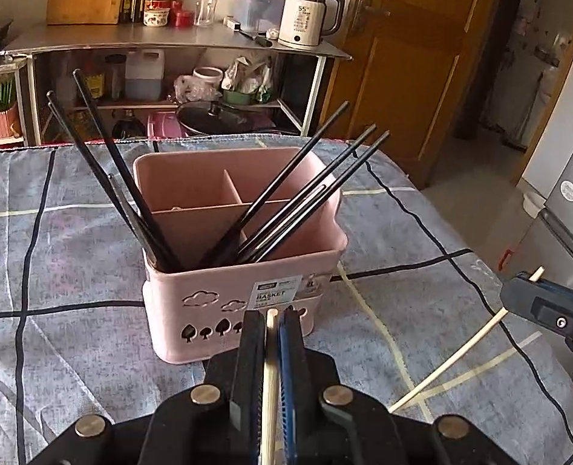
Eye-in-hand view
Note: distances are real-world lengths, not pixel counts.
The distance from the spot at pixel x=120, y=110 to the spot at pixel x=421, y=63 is 135.2 centimetres.
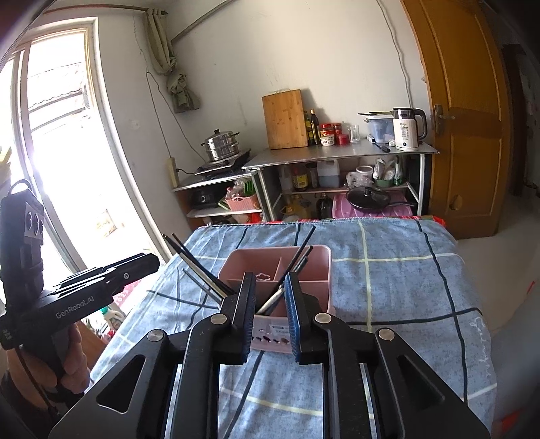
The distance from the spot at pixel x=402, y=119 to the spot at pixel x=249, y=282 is 119.0 centimetres.
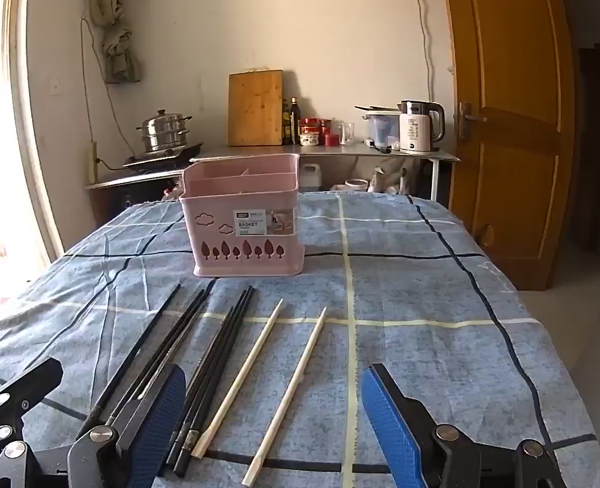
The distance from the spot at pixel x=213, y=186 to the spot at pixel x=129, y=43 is 186.8 centimetres.
